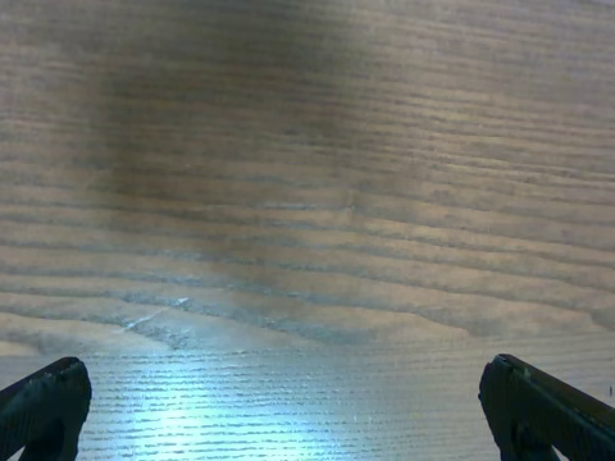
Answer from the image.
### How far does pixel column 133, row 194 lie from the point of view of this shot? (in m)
Close to 0.196 m.

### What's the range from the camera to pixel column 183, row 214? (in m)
The camera is 0.202 m from pixel column 183, row 214.

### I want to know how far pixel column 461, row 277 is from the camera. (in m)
0.235 m.

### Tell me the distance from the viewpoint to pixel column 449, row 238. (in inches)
About 9.2 in from the camera.

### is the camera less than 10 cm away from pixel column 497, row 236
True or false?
false

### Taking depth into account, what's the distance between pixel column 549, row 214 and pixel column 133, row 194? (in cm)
23.0 cm or so.

